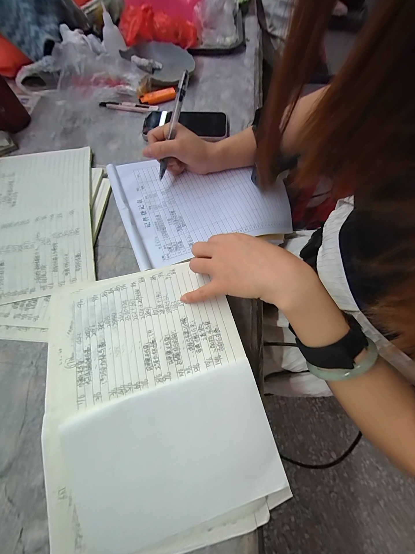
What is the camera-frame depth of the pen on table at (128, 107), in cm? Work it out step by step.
Edges: (99, 102), (157, 110)
Physical size across the line of sight ≈ 12.2 cm
Size in the image = sqrt((157 - 99)^2 + (110 - 102)^2) = 59 px
Focal length ≈ 210 px
Distance = focal length * physical size / size in the image = 210 * 12.2 / 59 = 43.4 cm
